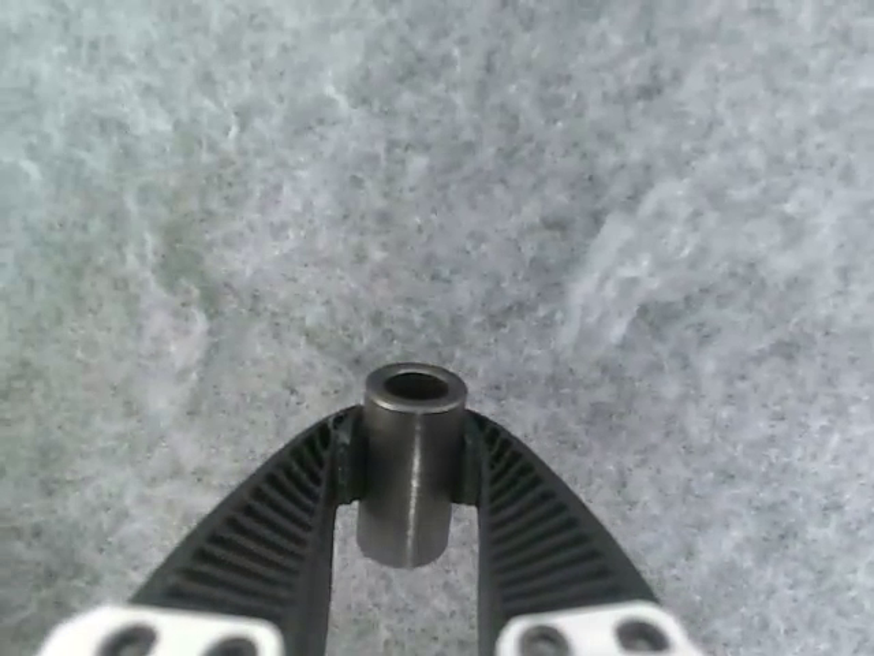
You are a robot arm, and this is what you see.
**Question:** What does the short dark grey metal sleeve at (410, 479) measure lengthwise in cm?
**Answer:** about 3.9 cm

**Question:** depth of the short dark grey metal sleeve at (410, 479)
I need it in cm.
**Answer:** about 11.2 cm

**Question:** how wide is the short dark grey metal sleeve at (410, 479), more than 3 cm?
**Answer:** nope

